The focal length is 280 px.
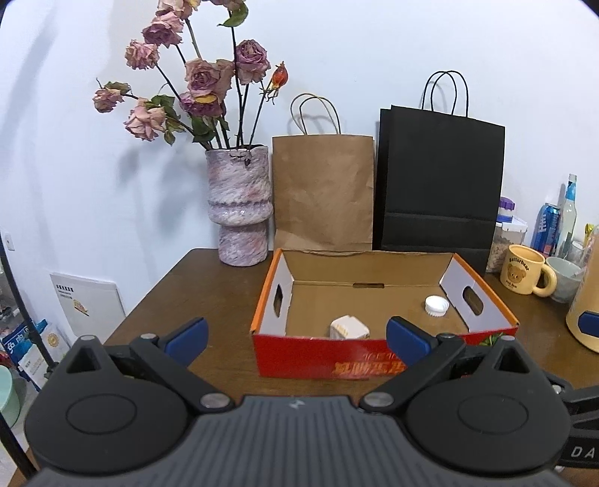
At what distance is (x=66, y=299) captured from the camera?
84.9 centimetres

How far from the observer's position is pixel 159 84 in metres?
0.537

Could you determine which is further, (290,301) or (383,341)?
(290,301)

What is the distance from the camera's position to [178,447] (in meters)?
0.041

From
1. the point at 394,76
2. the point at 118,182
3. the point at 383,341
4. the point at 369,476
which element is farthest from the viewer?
the point at 118,182

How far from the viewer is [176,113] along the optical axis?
19.36 inches

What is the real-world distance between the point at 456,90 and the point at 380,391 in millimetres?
652

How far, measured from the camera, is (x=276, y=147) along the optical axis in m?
0.552

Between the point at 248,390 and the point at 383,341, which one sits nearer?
the point at 383,341

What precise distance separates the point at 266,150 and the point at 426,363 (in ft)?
1.675

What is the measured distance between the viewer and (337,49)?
0.482 meters

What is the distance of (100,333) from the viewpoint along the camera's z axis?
2.920 feet

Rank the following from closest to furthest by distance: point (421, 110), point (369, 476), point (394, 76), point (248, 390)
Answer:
point (369, 476) < point (248, 390) < point (421, 110) < point (394, 76)

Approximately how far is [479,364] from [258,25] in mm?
684

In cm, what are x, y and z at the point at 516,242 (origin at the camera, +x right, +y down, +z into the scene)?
(50.1, -1.7, 49.6)

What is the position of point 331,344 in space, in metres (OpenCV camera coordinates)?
(0.034, 0.096, 0.274)

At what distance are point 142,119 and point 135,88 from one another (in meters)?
0.319

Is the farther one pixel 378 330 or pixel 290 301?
pixel 290 301

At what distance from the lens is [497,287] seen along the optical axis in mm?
479

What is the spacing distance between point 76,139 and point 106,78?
0.213 m

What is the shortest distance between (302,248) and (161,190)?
395 mm

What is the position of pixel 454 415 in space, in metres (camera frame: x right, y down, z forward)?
(0.036, 0.037, 0.048)

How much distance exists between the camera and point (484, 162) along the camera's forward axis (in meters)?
0.439
